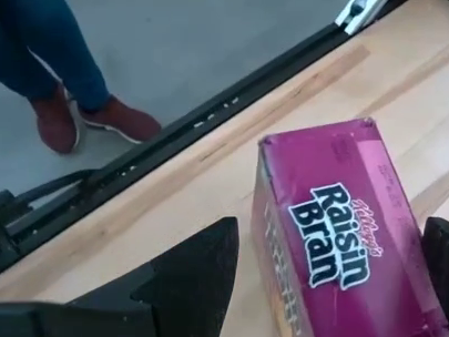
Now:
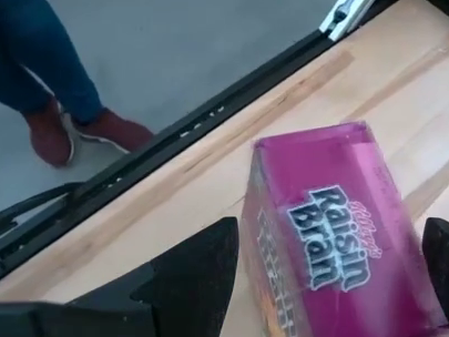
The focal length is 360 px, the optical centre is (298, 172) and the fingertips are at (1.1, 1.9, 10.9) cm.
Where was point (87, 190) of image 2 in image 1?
[101, 177]
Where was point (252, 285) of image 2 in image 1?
[265, 277]
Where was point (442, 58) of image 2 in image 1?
out of view
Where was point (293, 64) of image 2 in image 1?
[307, 58]
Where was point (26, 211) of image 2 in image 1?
[41, 196]
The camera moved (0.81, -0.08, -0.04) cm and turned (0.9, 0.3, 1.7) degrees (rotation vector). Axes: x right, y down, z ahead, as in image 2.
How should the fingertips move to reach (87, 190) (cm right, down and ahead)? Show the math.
Match in image 1: (101, 177)
Lens distortion: small, but the point shifts too little to triangulate reliably
Depth ≈ 21.8 cm
Right of the camera ≈ -13.0 cm
Down from the camera ≈ 1.1 cm
From the fingertips = (right, down, depth) - fingertips = (-13.0, 1.1, 21.8) - (1.1, 1.9, 10.9) = (-14.1, -0.8, 10.9) cm
Between the fingers? no
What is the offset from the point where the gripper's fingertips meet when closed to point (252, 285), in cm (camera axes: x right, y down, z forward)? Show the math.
Match in image 1: (265, 277)
Lens distortion: small
With the camera's turn undone = (265, 277) rotated by (-0.9, -0.3, -1.7) degrees = (266, 284)
Shift in x = 266 - 252 = 14 px
Pixels from centre = 266 - 298 = -32 px
Depth = (focal length * move right - pixels from centre * move ahead) / shift = (360 * 0.81 - (-32) * (-0.04)) / 14 = (291.6 - 1.28) / 14 = 290.32 / 14 = 20.7 cm
Right of the camera = (x - centre x) * depth / focal length = (252 - 298) * 20.7 / 360 = -2.6 cm
Down from the camera = (y - centre y) * depth / focal length = (285 - 172) * 20.7 / 360 = 6.5 cm
From the fingertips = (right, down, depth) - fingertips = (-2.6, 6.5, 20.7) - (1.1, 1.9, 10.9) = (-3.7, 4.6, 9.8) cm
Between the fingers? no
